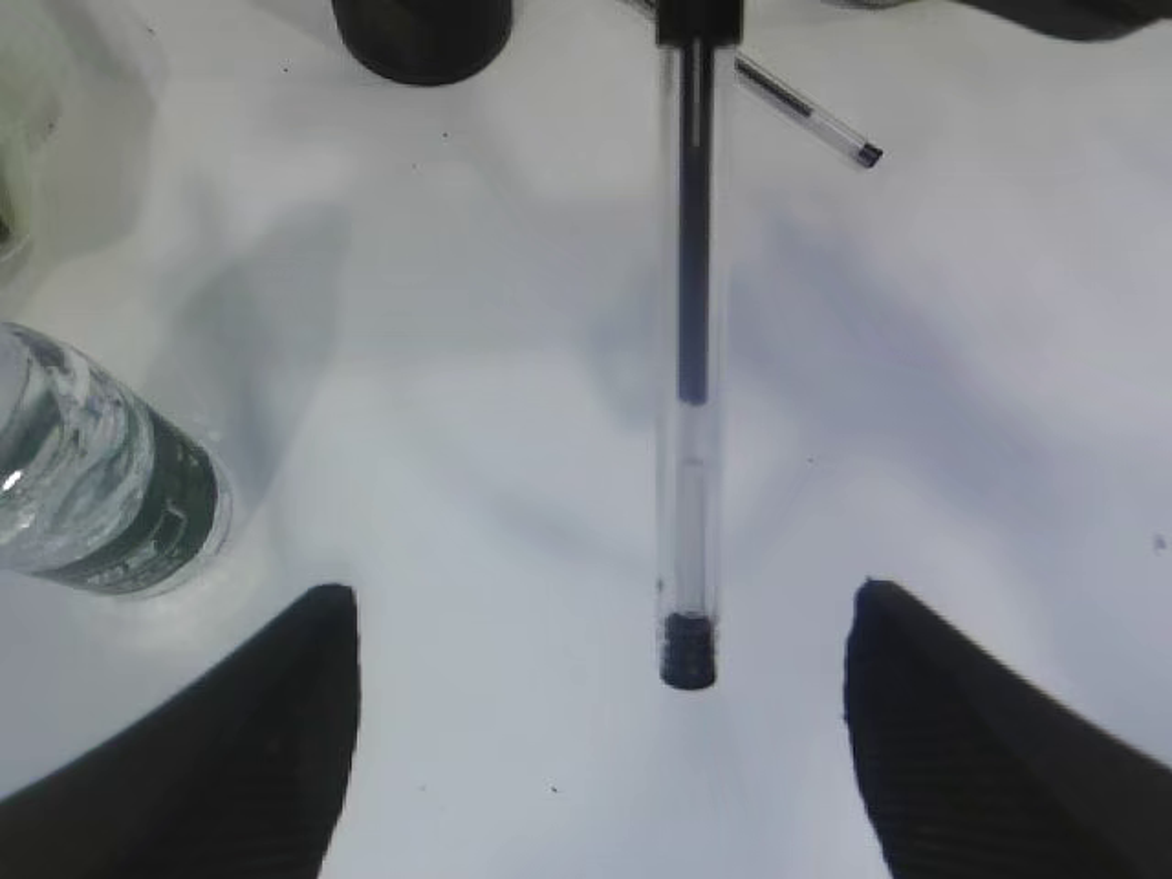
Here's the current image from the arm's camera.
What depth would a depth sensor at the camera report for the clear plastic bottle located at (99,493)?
24 cm

